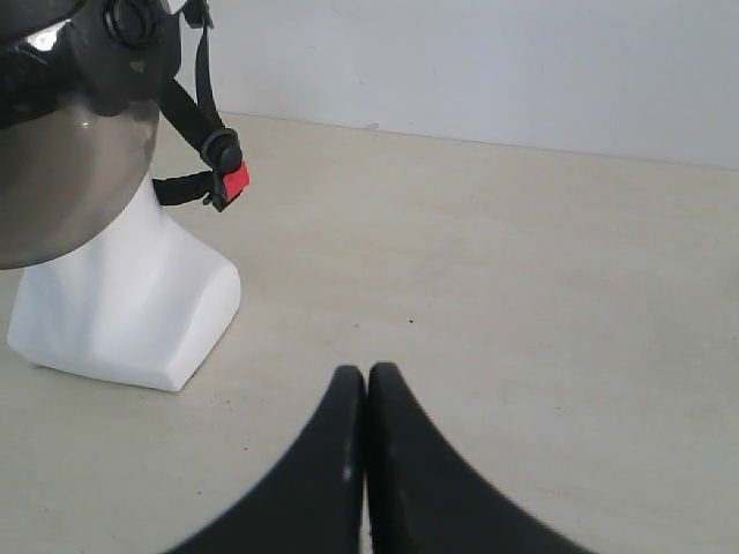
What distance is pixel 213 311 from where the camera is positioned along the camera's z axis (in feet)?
1.570

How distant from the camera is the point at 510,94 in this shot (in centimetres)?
70.1

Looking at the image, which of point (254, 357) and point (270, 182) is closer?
point (254, 357)

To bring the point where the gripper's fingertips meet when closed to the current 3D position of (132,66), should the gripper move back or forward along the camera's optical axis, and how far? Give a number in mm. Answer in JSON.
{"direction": "forward", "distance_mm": 189}

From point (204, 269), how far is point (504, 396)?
26.4 cm

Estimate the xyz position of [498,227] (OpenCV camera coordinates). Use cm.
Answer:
(14.1, -2.6, 61.8)

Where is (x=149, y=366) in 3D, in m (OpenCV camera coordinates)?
(-0.167, 0.088, 0.437)

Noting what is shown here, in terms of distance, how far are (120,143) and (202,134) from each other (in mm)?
54

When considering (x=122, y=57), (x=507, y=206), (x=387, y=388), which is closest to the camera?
(x=387, y=388)

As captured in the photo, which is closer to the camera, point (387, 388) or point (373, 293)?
point (387, 388)

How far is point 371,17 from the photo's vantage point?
695 mm

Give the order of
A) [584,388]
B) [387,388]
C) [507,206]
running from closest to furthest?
[387,388], [584,388], [507,206]

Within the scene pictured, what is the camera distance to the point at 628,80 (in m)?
0.649

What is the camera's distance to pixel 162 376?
44.1 cm

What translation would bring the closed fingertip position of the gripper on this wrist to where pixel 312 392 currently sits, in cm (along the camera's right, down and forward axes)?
(-4.4, 8.1, 33.7)

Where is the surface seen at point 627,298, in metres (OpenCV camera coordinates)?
(0.239, 0.043, 0.528)

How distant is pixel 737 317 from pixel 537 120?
0.326 metres

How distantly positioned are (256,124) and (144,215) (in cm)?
42.5

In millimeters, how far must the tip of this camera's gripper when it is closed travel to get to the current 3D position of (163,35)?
276

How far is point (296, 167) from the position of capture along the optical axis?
2.401 ft

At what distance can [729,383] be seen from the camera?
1.478ft

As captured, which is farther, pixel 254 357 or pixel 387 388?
pixel 254 357

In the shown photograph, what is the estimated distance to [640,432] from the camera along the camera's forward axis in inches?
16.53

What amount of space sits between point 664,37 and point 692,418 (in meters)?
0.401

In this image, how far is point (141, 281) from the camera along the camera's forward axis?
44.4 centimetres

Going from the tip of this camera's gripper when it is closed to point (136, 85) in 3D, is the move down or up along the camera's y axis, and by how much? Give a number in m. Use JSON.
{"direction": "up", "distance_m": 0.124}

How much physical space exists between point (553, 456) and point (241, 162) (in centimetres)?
30.7
